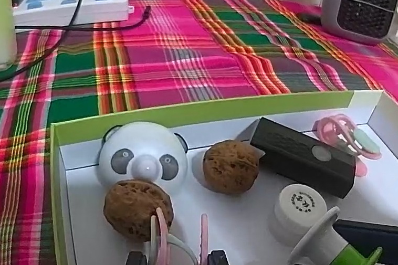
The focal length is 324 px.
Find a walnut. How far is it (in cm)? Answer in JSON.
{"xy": [137, 208], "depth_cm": 13.6}
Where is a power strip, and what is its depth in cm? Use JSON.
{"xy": [75, 5], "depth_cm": 31.3}
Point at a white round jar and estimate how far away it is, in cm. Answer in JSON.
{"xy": [296, 213], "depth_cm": 14.7}
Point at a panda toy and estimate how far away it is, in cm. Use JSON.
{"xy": [143, 163], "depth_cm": 15.6}
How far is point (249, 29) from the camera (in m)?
0.352
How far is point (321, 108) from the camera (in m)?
0.206
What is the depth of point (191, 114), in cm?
17.8
